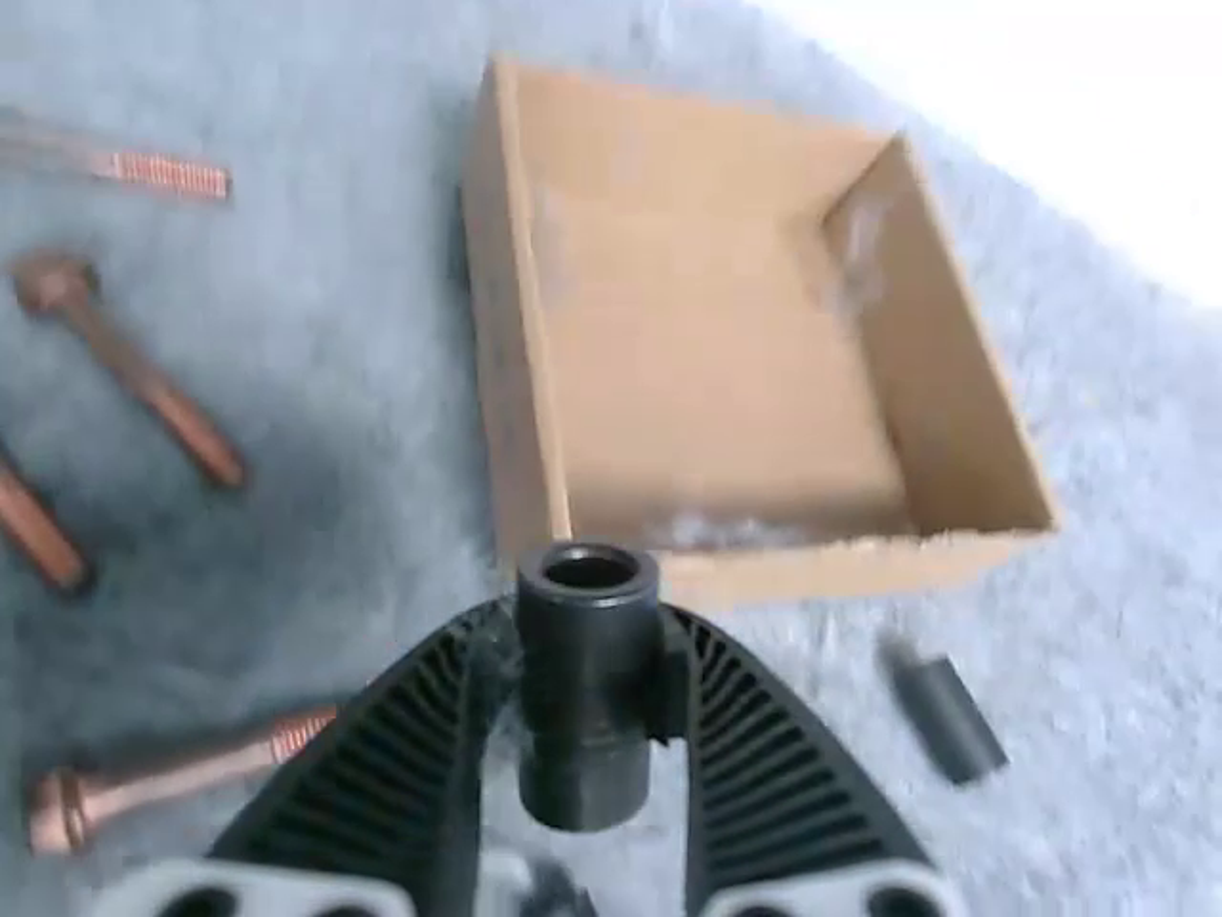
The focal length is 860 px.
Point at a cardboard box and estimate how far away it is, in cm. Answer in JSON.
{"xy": [724, 365], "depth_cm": 29.5}
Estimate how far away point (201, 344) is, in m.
0.233
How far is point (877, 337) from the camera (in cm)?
32.3
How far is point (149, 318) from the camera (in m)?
0.231
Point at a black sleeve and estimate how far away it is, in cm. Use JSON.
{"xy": [587, 734], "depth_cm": 11.4}
